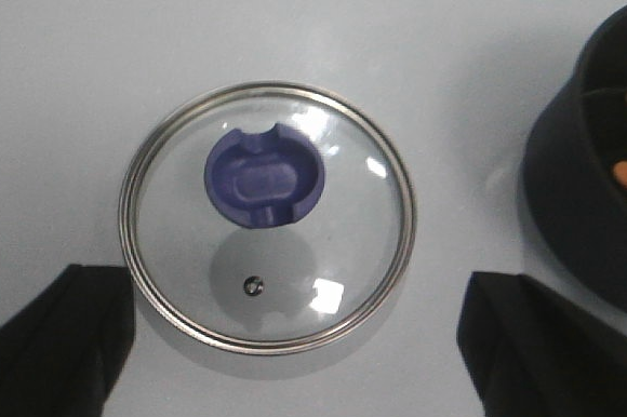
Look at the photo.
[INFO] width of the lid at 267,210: 0.17 m
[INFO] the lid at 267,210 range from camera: 0.26 m
